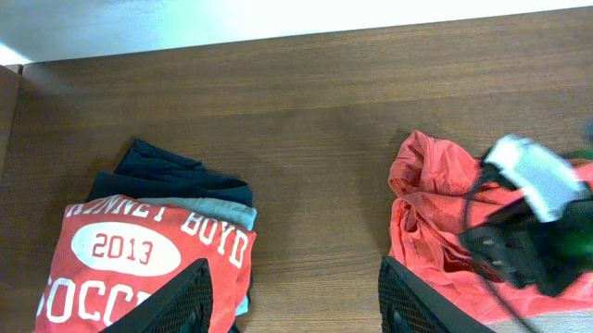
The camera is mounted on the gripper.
**How far apart sideways are the gripper tips and the fabric near (131,241), and in what direction?**
Should be 7.9 inches to the left.

**How much reach is still needed along the approach axis to get level with the fabric near (131,241)?**
8.4 inches in the pointing direction.

